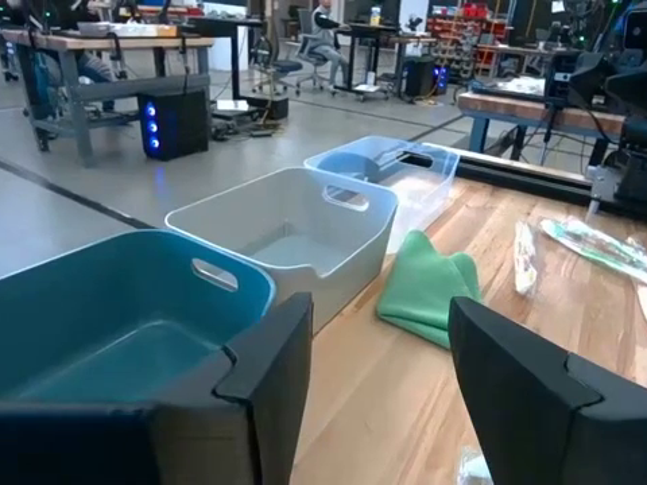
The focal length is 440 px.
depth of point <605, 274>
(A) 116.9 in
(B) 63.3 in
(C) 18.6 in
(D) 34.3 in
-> C
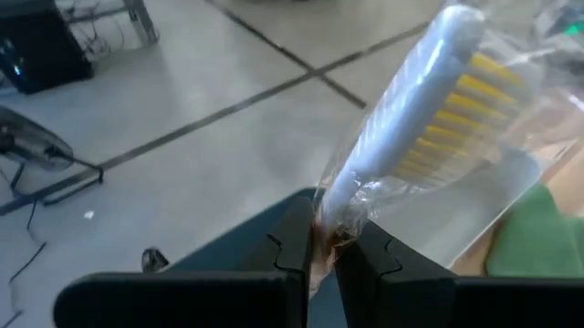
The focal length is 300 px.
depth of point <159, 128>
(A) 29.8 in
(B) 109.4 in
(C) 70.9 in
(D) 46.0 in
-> C
